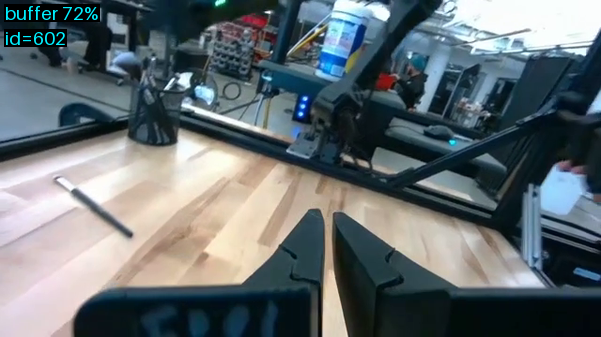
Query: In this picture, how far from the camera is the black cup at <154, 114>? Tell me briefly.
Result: The camera is 0.506 m from the black cup at <154, 114>.
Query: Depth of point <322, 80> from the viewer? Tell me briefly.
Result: 0.868 m, roughly.
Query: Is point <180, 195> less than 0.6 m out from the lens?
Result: Yes
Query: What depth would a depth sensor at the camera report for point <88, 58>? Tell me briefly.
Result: It's 3.667 m away.
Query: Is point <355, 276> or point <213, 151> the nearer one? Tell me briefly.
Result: Should be point <355, 276>.
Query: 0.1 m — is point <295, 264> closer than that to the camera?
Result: Yes
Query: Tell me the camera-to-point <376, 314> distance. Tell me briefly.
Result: Approximately 0.062 m.
